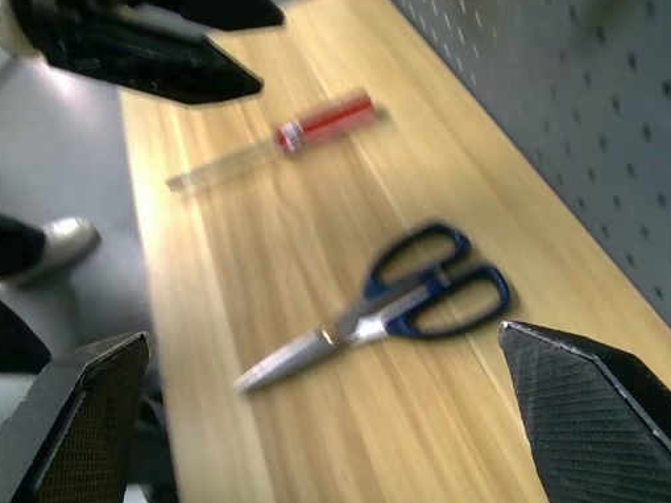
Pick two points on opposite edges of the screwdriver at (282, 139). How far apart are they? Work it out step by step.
Actual span ≈ 18.4 cm
Endpoints: (169, 186), (373, 103)
Apparent span = √((373 − 169)² + (186 − 103)²) = 220 px
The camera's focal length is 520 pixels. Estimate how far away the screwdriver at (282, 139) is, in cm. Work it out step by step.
Distance = focal length × actual span ÷ apparent span = 520 × 18.4 ÷ 220 = 43.5 cm
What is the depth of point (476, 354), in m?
0.299
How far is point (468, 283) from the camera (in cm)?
32.5
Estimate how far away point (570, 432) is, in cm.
8.0
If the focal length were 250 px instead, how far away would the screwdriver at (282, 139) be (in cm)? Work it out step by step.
Distance = focal length × actual span ÷ apparent span = 250 × 18.4 ÷ 220 = 20.9 cm
